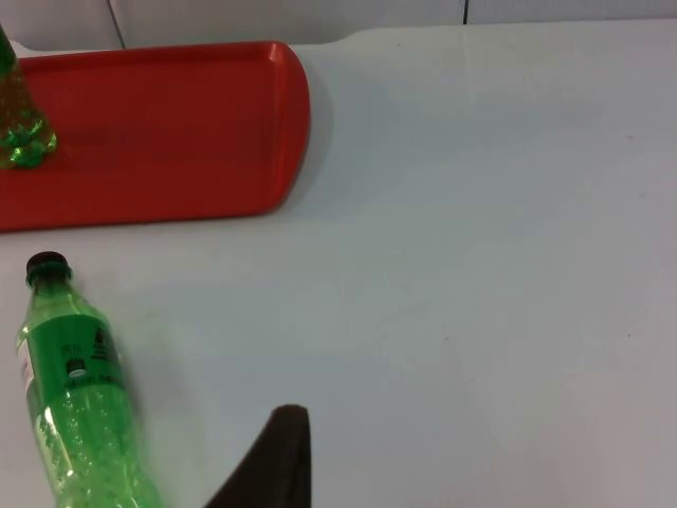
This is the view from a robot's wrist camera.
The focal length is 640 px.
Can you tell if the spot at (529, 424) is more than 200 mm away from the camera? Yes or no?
yes
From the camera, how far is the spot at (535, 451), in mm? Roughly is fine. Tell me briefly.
Close to 406 mm.
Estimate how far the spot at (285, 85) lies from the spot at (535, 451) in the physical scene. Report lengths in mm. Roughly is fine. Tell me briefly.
I get 431 mm.
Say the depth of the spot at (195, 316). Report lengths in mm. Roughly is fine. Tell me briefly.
The camera is 488 mm from the spot at (195, 316).
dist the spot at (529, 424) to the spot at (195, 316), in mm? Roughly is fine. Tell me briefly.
Roughly 250 mm.
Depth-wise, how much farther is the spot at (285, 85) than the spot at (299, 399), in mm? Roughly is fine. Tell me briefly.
Approximately 219 mm.
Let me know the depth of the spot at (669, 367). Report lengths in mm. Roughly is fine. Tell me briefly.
The depth is 438 mm.
